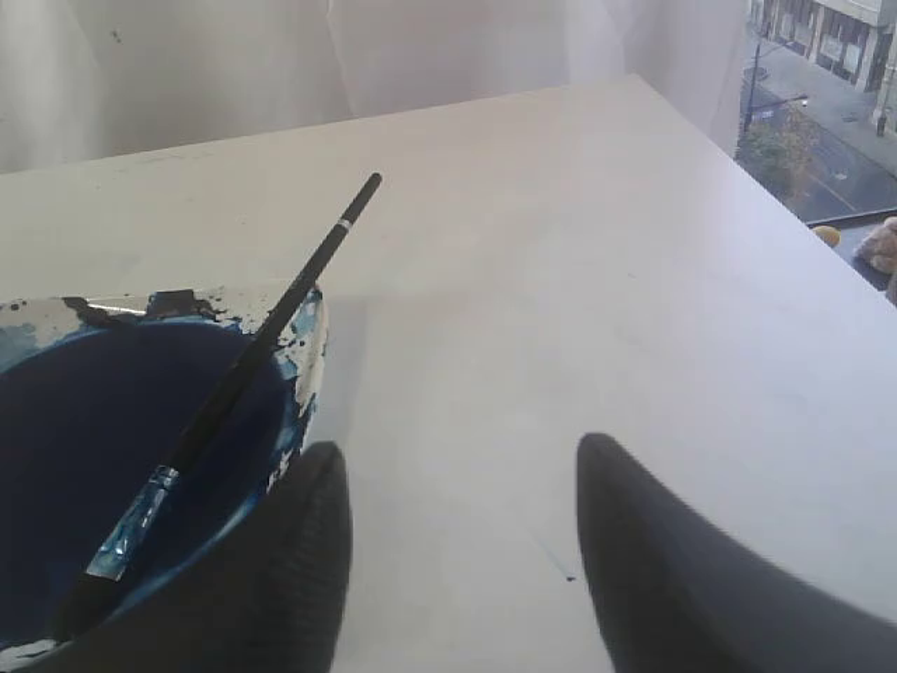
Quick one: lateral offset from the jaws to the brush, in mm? 142 millimeters left
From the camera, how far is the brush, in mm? 284 millimeters
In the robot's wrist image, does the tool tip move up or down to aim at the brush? down
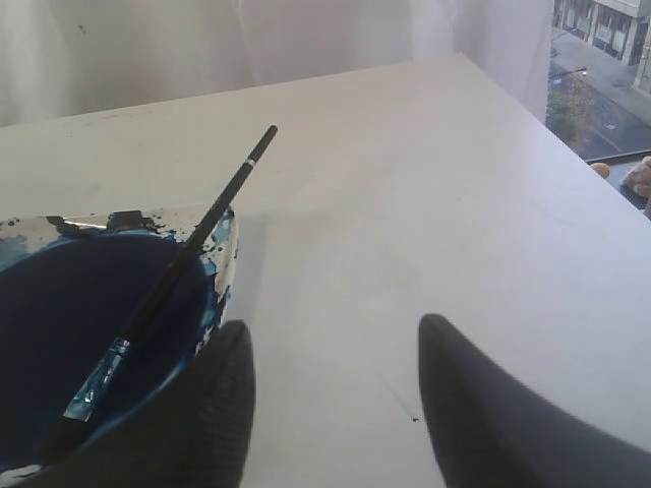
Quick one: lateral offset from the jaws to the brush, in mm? 143 millimeters left
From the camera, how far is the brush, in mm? 283 millimeters
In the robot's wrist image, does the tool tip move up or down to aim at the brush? down
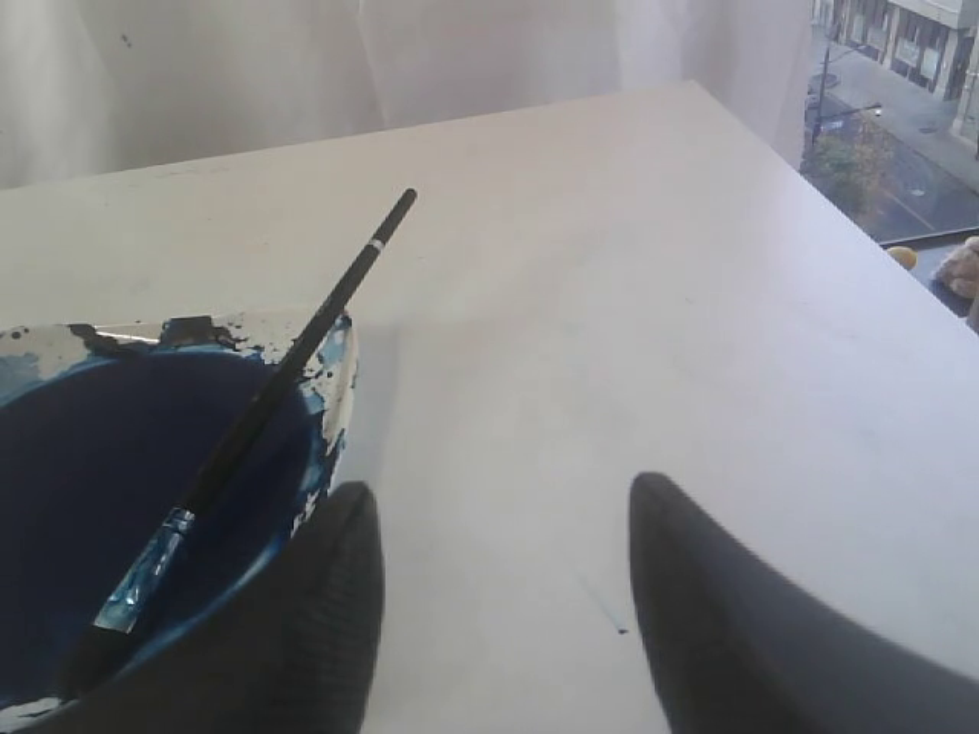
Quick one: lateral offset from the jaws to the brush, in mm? 141 millimeters left
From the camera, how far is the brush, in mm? 284 millimeters
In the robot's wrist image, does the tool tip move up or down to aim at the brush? down
